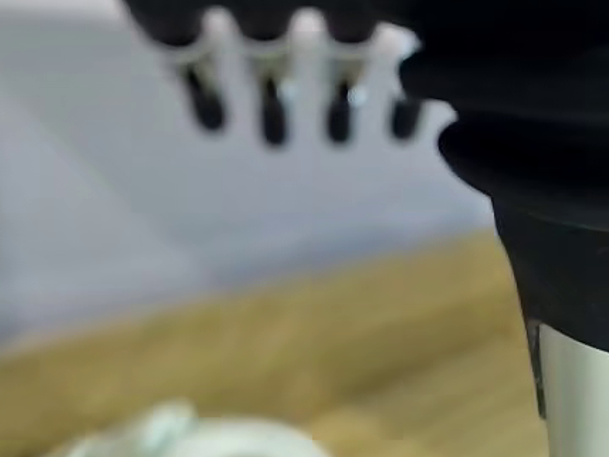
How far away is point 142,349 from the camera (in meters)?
0.16

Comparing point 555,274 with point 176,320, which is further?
point 176,320

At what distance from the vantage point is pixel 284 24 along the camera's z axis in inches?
3.74

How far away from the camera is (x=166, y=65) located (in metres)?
0.20

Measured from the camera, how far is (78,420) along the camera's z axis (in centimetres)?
14.8

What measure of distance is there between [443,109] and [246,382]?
7.94 inches

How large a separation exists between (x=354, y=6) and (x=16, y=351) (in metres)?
0.14

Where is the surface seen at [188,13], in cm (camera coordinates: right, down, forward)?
(-2.3, -4.4, 9.0)

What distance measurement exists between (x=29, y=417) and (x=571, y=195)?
0.16m

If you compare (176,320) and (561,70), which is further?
(176,320)

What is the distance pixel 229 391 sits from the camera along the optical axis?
0.17 meters

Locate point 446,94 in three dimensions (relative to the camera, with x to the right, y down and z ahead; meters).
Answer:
(0.023, -0.022, 0.071)

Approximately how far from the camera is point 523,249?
0.08 metres

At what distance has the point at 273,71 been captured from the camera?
0.454 feet

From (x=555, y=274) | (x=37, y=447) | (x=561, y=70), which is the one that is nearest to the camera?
(x=561, y=70)

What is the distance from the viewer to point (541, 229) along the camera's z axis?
75 mm

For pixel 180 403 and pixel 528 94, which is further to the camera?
pixel 180 403

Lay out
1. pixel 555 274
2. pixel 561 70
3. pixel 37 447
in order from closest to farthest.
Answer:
pixel 561 70
pixel 555 274
pixel 37 447

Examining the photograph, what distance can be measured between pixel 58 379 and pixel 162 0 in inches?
4.74

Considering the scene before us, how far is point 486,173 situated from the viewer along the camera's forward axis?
2.80 inches

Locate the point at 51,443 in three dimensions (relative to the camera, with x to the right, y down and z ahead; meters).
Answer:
(-0.079, 0.067, 0.145)

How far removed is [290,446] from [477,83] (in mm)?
116

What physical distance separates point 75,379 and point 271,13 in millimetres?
128
